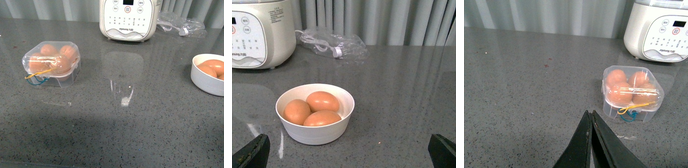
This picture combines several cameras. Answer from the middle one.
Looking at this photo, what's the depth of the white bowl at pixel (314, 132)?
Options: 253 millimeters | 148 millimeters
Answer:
253 millimeters
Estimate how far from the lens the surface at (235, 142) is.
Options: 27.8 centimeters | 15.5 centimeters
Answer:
27.8 centimeters
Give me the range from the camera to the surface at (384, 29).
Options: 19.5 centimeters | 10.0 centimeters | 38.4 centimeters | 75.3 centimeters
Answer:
75.3 centimeters
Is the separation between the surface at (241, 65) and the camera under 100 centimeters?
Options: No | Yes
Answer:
Yes
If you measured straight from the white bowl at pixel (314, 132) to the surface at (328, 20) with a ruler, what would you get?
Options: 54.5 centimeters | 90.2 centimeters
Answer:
54.5 centimeters
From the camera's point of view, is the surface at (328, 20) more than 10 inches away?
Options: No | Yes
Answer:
Yes
